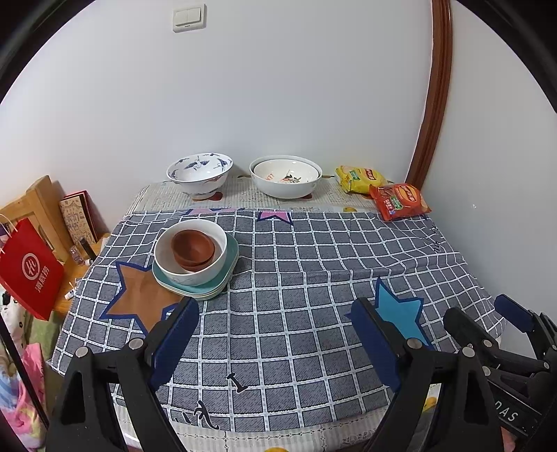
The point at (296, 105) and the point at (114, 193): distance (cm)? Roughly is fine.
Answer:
Straight line: 69 centimeters.
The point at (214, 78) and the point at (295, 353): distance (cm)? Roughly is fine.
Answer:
Straight line: 66 centimeters.
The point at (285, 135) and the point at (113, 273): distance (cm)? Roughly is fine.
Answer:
Straight line: 58 centimeters.
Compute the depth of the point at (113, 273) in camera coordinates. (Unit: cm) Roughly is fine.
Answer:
I'd say 32 centimeters.
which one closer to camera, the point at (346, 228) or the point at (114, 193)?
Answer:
It looks like the point at (346, 228) is nearer.
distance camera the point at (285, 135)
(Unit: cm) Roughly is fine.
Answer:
That's 59 centimeters.
